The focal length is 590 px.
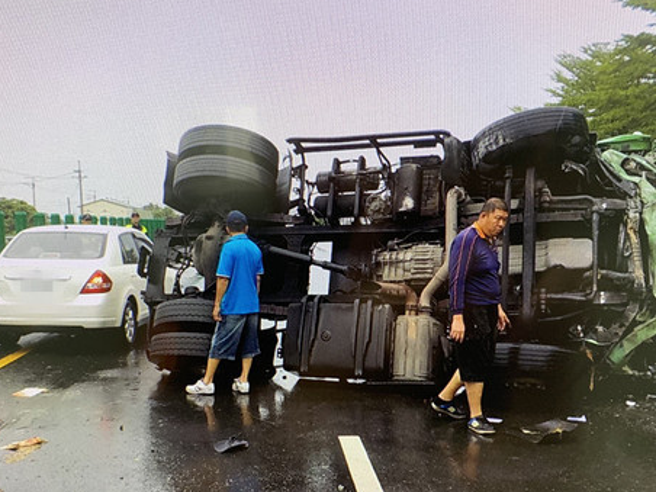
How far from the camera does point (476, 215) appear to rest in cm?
618

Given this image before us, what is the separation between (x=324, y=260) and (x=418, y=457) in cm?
329

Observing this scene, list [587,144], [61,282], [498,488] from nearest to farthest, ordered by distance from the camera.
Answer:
[498,488], [587,144], [61,282]

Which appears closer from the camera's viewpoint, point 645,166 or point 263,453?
point 263,453

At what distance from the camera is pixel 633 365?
20.7 ft

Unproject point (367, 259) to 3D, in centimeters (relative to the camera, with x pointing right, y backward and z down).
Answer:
(48, -711, 16)

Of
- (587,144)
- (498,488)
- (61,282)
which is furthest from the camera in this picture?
(61,282)

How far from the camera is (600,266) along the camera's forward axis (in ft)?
20.0

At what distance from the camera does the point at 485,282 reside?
16.1 feet

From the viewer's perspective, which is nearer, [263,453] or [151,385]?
[263,453]

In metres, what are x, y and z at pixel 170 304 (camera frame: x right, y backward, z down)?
(-1.69, -6.32, 0.63)

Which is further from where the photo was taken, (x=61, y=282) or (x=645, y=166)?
(x=61, y=282)

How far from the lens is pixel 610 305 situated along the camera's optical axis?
5.57 m

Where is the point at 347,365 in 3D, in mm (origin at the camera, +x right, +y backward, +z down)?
(193, -5805, 1179)

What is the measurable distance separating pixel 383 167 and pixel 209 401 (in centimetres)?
341

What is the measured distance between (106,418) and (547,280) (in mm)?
4292

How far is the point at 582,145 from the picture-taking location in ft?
18.7

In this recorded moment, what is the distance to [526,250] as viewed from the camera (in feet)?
18.4

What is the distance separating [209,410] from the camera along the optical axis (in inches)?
210

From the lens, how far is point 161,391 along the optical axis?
597 cm

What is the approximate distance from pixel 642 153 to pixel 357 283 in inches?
134

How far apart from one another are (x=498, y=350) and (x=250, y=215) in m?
3.26

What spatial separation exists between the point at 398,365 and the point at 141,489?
281 centimetres
